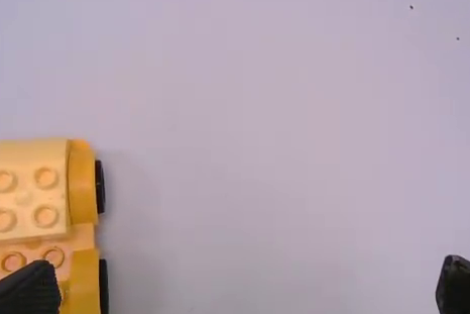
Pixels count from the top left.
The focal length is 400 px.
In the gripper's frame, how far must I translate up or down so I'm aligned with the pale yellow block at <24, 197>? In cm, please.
2.2 cm down

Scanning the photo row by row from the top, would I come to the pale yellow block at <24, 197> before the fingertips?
yes

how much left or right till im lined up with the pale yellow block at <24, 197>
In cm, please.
9.2 cm to the left

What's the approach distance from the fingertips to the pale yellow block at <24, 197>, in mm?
65 mm

